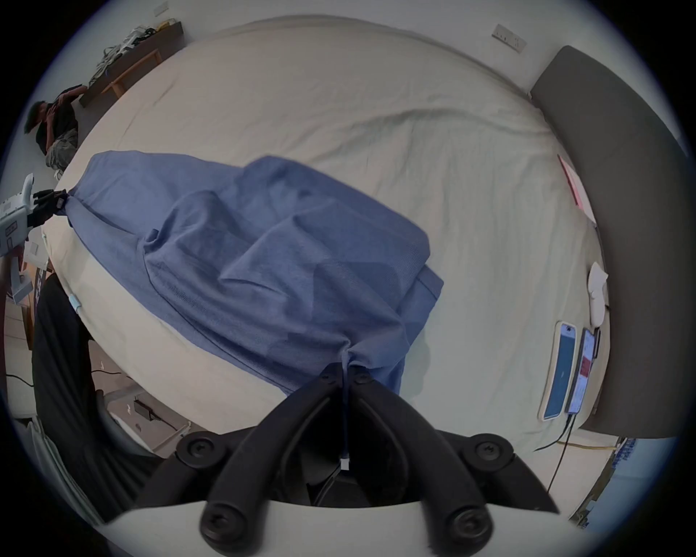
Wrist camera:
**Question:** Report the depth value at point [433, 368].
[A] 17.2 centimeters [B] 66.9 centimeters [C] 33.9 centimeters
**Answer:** [A]

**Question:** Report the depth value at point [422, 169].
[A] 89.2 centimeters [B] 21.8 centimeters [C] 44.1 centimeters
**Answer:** [B]

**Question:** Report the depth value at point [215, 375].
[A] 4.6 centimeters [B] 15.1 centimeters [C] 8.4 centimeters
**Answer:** [B]

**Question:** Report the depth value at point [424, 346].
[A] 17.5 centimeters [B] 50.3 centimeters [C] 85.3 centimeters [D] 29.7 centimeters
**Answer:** [A]

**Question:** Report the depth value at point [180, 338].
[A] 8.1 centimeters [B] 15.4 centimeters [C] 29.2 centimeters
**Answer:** [B]

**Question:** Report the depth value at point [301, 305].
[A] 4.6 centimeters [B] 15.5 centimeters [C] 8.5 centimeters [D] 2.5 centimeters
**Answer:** [B]

